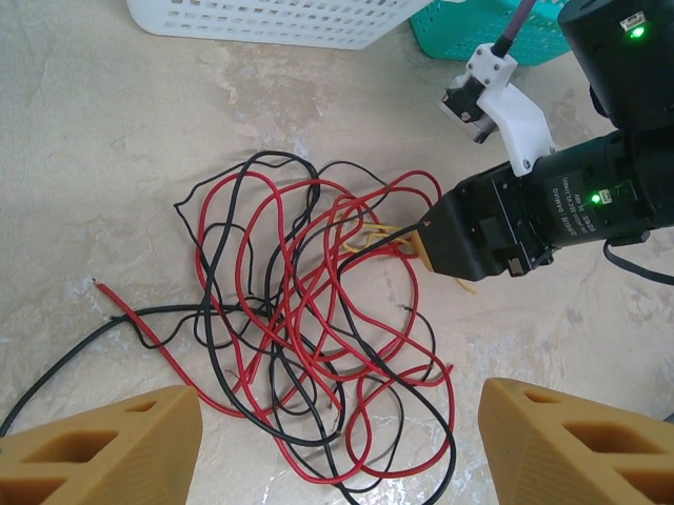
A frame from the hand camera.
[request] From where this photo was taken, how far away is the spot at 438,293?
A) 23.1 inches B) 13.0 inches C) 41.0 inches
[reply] B
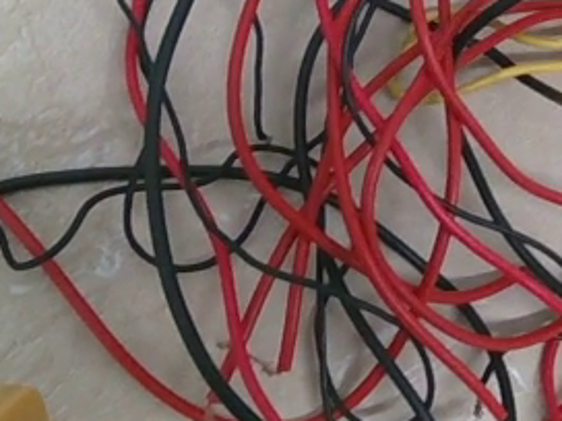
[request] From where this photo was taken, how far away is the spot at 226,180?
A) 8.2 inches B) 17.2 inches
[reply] A
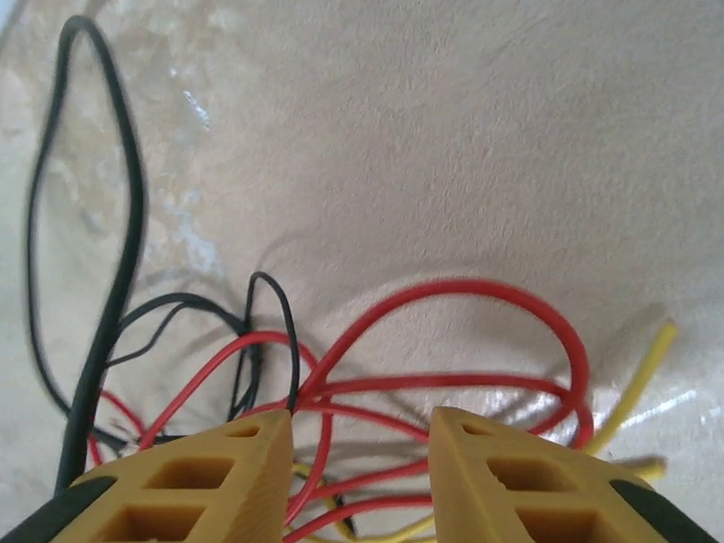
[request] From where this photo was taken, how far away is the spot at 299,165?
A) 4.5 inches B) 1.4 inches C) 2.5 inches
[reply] A
